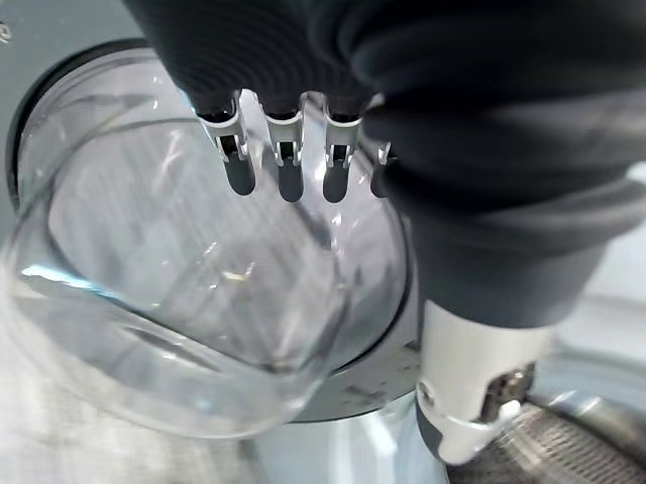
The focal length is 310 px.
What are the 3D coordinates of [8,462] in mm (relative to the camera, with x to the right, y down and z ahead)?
(-423, 272, 410)

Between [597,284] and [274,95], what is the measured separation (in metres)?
0.26

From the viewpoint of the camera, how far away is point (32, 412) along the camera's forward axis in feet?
1.50

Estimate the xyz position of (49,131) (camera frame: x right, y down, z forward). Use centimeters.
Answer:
(-21.5, -9.8, 24.6)

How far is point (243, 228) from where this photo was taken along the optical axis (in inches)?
9.44

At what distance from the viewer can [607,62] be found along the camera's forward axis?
0.139 feet

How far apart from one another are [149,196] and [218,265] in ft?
0.23

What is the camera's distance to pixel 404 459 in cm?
35.2

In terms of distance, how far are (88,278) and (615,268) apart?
38.3 centimetres

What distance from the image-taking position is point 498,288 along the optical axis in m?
0.07

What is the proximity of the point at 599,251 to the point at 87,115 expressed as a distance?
30.9 cm

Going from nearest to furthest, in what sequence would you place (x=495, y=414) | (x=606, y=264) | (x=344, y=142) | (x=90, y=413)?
(x=495, y=414) → (x=344, y=142) → (x=606, y=264) → (x=90, y=413)

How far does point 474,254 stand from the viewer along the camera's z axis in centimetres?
6.4

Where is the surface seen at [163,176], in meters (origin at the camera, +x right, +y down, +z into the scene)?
(-0.121, -0.060, 0.234)

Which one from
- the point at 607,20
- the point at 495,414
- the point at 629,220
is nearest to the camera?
the point at 607,20

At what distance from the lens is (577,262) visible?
0.203 ft

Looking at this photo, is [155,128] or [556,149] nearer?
[556,149]

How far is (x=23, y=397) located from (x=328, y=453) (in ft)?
1.49

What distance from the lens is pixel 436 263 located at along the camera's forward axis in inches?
2.84

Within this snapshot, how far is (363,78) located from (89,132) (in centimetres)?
25.9

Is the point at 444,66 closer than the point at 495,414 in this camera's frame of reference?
Yes

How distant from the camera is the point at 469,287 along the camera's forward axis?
0.227ft

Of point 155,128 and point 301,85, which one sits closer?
point 301,85
